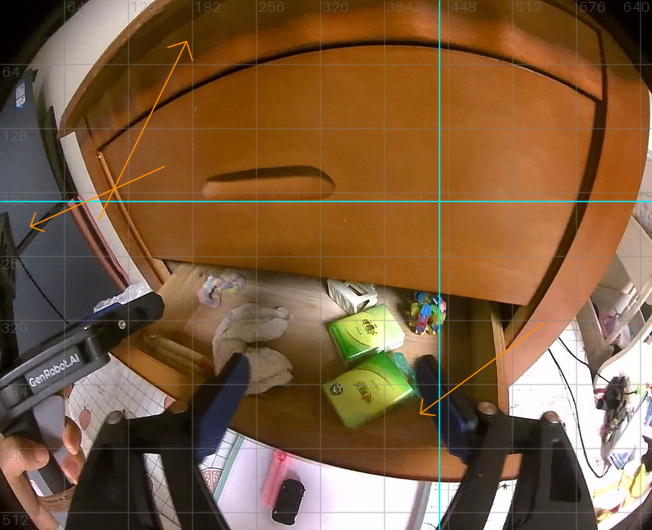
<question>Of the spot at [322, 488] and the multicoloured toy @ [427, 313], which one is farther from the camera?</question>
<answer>spot at [322, 488]</answer>
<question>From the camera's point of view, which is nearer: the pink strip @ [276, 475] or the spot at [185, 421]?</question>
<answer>spot at [185, 421]</answer>
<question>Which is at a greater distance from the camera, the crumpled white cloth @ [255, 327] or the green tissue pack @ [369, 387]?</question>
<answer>crumpled white cloth</answer>
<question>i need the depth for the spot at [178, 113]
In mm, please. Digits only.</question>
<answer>108</answer>
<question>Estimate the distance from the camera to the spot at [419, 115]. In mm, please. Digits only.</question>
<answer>87</answer>
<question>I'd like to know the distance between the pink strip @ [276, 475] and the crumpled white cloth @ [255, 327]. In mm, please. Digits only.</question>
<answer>232</answer>
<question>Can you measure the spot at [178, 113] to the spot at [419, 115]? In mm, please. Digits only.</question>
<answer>142</answer>
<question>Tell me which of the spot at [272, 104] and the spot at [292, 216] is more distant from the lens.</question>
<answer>spot at [292, 216]</answer>
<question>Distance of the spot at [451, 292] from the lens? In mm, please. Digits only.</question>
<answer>155</answer>
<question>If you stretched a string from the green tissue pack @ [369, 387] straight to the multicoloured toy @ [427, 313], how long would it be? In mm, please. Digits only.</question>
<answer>92</answer>
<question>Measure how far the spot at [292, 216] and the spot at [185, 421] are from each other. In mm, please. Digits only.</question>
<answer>127</answer>
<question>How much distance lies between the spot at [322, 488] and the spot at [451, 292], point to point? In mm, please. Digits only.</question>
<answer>326</answer>
